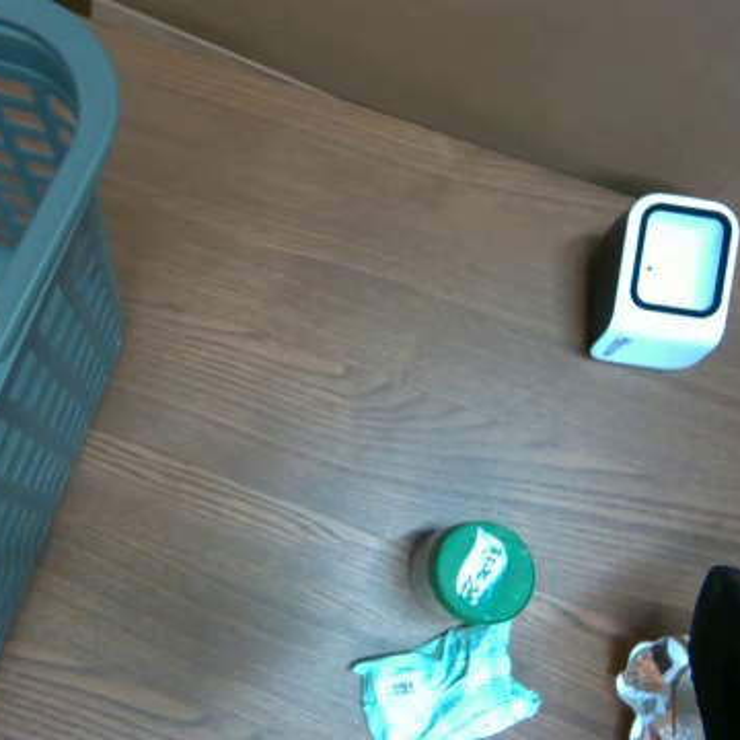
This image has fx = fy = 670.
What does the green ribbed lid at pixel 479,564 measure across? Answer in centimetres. 7 centimetres
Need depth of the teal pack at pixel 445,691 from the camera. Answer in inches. 18 inches
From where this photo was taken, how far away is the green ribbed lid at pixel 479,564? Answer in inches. 17 inches
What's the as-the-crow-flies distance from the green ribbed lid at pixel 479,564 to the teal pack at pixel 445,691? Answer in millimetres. 106 millimetres
